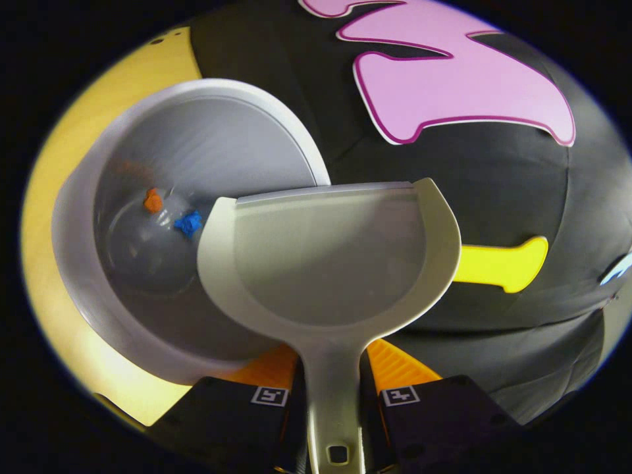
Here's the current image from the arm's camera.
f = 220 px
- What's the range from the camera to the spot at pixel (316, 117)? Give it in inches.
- Estimated at 13.3 in.
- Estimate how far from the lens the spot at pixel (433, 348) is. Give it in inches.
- Approximately 15.2 in.
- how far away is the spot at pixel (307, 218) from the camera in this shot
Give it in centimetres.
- Roughly 18.4 cm from the viewpoint.
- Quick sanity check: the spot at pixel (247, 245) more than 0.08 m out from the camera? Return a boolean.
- True
